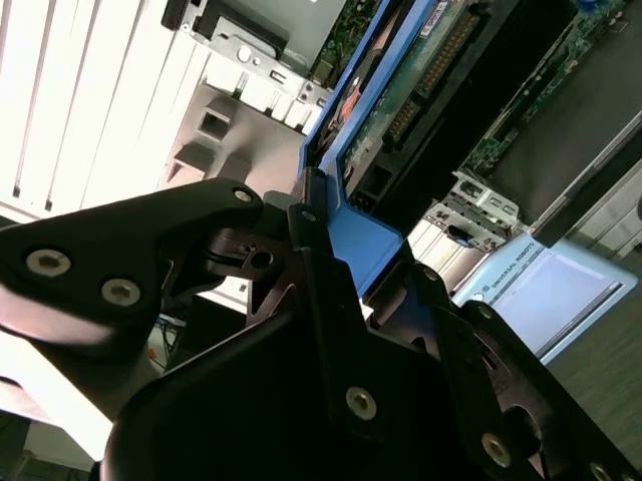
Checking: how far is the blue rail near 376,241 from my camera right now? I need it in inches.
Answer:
5.1 inches
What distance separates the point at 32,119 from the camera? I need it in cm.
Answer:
46.2 centimeters
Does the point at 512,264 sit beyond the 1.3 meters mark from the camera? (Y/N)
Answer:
N
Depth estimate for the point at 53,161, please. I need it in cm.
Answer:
48.8 centimeters
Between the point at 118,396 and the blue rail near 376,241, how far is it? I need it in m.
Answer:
0.088 meters
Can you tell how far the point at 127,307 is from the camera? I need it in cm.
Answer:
6.6 centimeters
